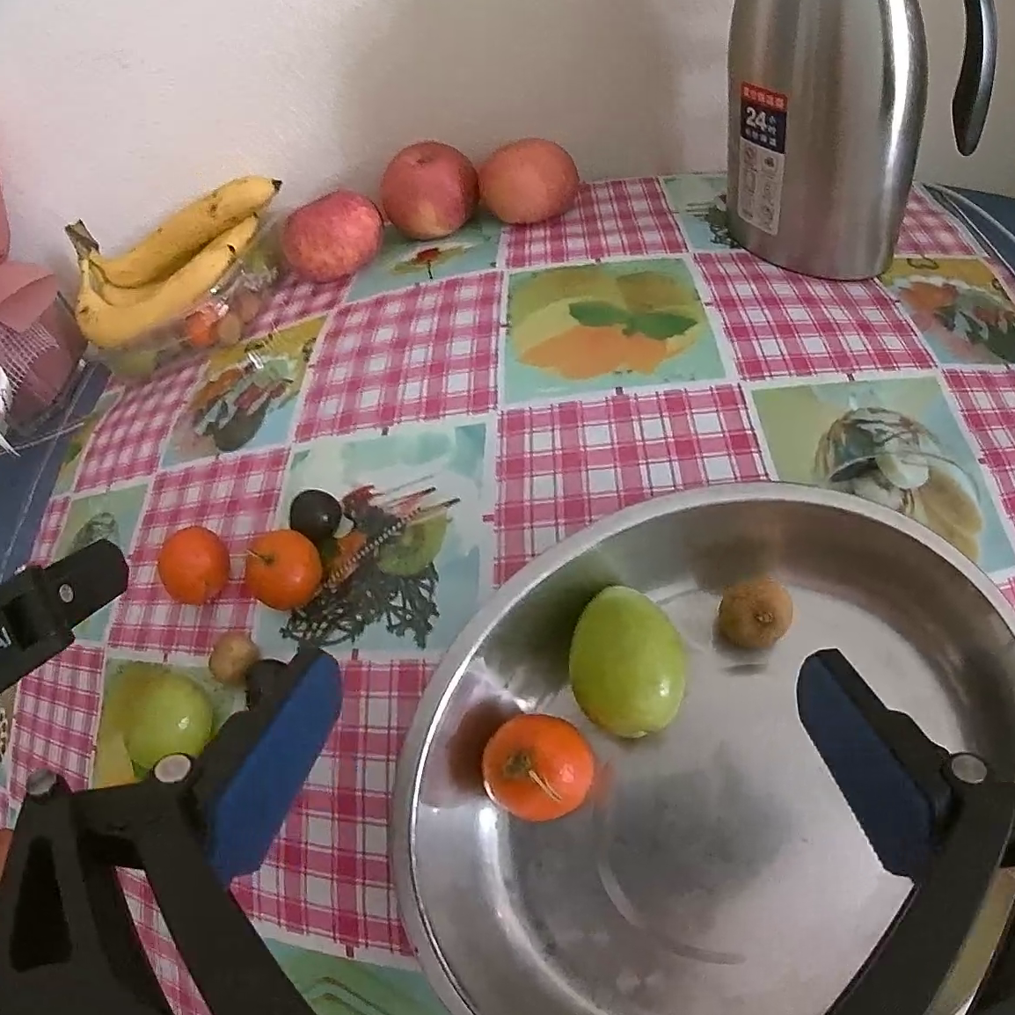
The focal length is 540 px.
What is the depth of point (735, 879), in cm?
14.6
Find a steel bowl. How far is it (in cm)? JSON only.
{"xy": [717, 893], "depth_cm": 14.4}
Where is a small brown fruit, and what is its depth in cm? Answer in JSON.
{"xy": [755, 610], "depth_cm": 17.7}
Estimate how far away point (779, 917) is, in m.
0.135
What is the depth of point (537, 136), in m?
0.366
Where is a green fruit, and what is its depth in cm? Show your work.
Position in the image: (629, 650)
Edges: (569, 661), (685, 661)
Size in pixels = 685 − 569 = 116 px
Physical size ≈ 3.8 cm
Depth = focal length × physical size / size in pixels = 540 × 3.8 / 116 = 17.7 cm
